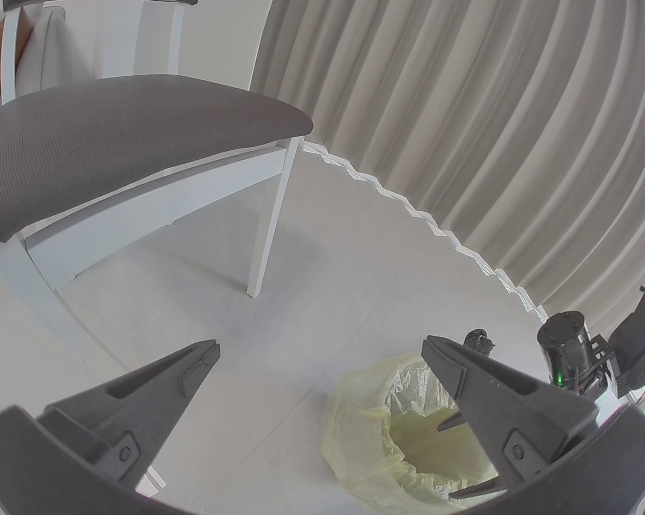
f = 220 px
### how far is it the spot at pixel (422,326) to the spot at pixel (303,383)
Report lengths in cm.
approx. 43.4 centimeters

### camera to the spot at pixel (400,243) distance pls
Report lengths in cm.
approx. 99.8 centimeters

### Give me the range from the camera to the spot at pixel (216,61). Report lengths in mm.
approx. 1155 millimeters

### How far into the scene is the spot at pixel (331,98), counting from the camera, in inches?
approx. 50.3 inches

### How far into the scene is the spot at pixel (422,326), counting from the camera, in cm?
approx. 69.3 centimeters

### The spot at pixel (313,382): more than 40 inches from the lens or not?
no

